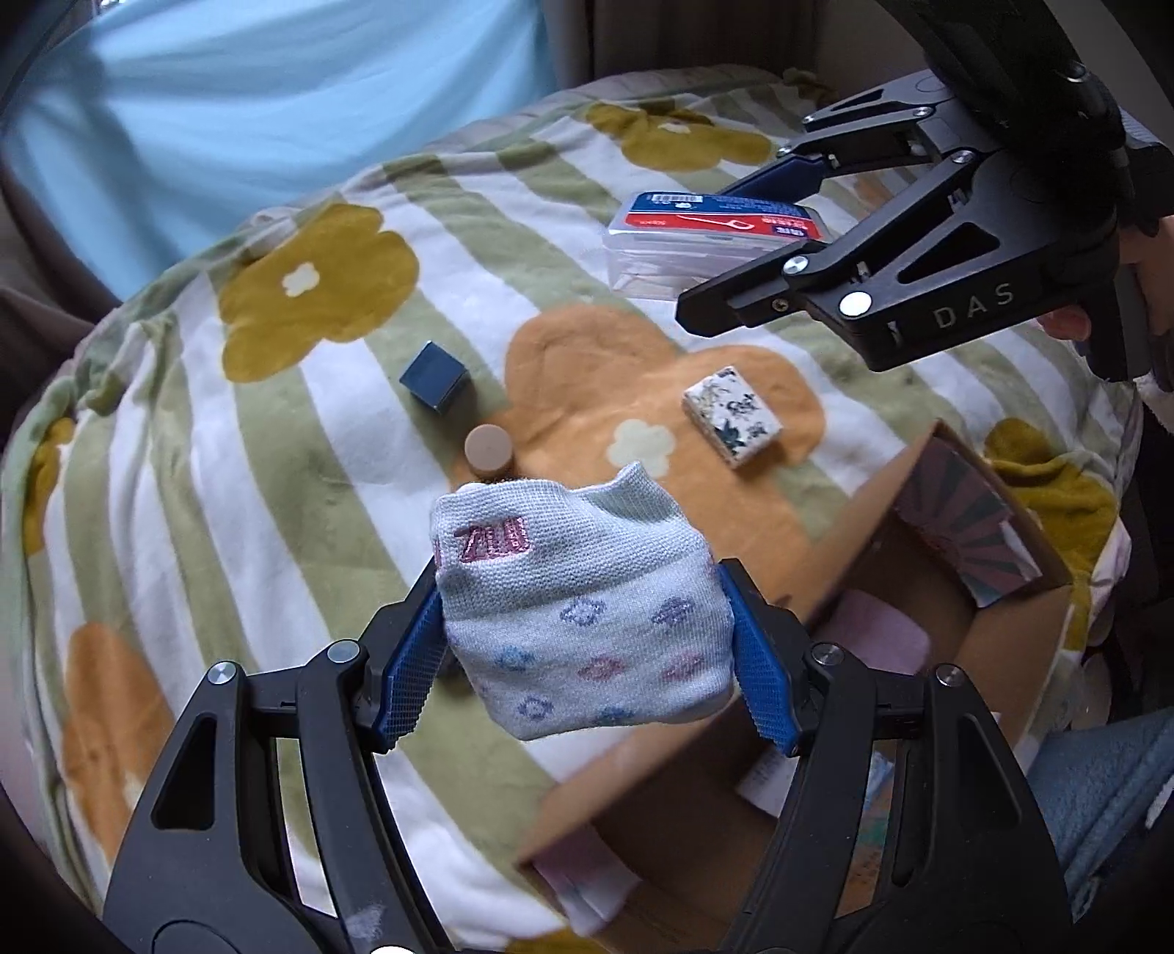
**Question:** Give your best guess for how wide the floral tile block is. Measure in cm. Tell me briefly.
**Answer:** About 6.4 cm.

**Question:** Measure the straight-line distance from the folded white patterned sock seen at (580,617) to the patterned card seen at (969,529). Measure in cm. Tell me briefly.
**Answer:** Close to 30.3 cm.

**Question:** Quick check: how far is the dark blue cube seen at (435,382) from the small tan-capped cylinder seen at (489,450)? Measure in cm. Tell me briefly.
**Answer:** ~6.3 cm

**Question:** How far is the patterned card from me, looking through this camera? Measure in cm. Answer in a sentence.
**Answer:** That's 23.1 cm.

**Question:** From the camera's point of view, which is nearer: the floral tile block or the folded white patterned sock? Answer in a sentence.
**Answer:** The folded white patterned sock is closer to the camera.

